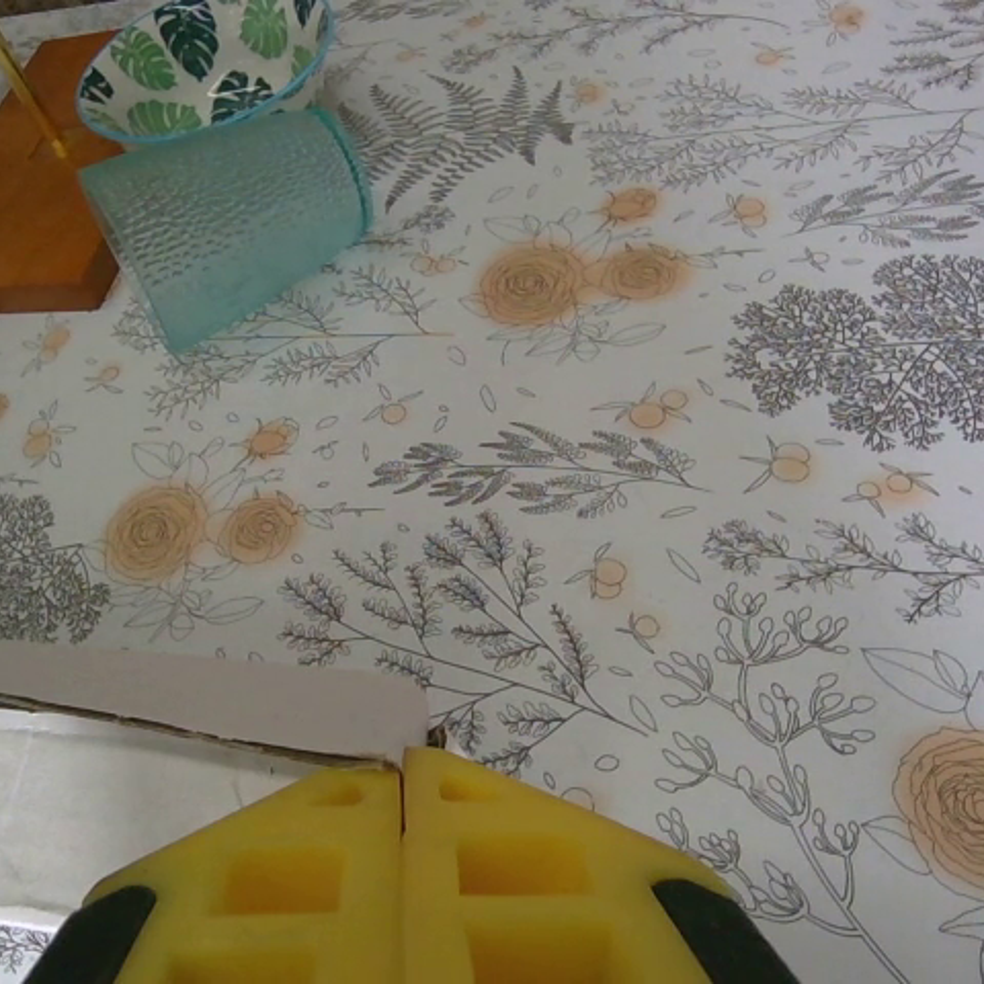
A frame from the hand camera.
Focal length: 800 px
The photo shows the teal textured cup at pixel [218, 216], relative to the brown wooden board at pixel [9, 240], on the right.
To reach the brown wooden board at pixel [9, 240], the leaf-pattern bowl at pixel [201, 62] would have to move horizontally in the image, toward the left.
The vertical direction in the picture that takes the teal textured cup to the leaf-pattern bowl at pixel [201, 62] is up.
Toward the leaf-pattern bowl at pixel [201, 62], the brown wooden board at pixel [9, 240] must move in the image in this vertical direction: up.
